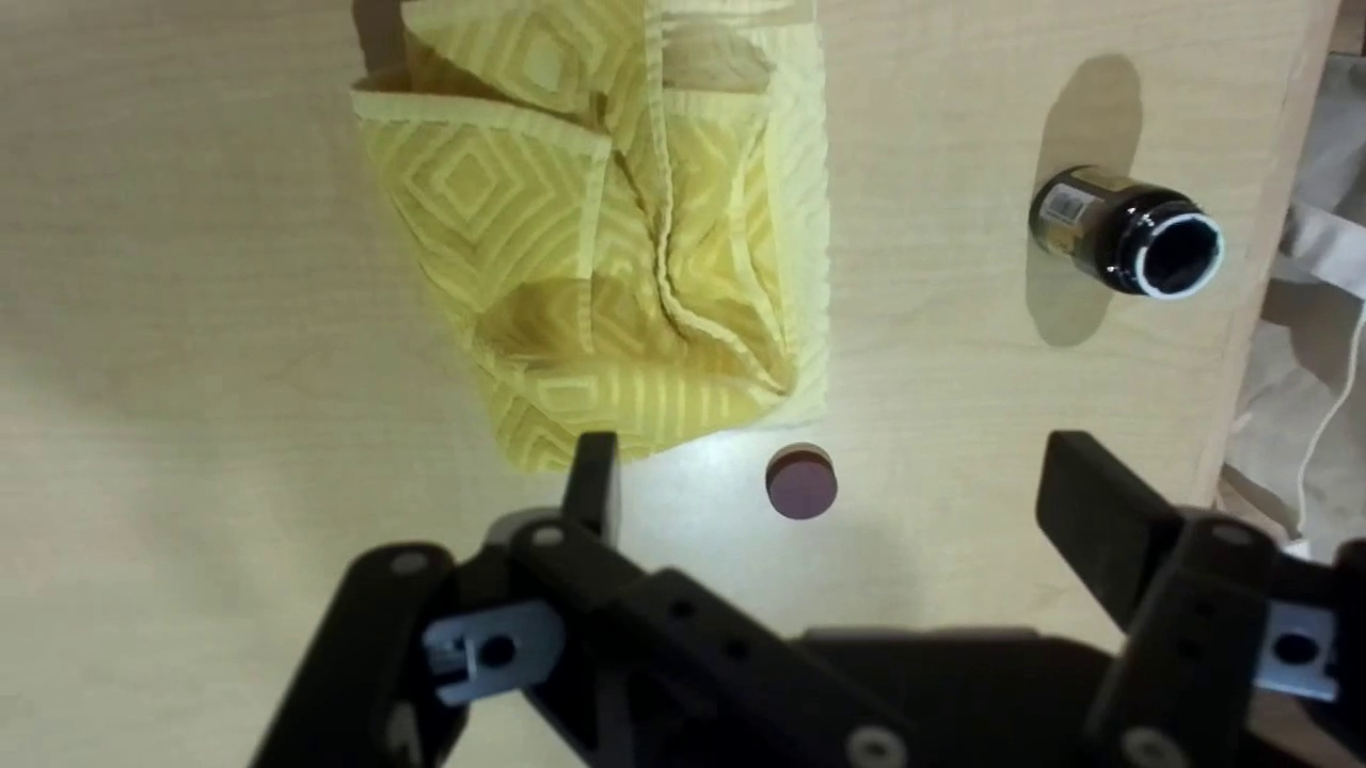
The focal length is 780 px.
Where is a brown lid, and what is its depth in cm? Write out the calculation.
Position in the image: (803, 484)
Edge pixels: (788, 445), (813, 518)
Span in pixels = √((813 - 788)² + (518 - 445)²) = 77 px
Physical span ≈ 4.6 cm
Distance = focal length · physical span / span in pixels = 780 · 4.6 / 77 = 46.6 cm
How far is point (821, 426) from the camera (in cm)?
44.0
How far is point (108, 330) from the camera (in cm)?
39.8
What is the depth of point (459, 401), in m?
0.425
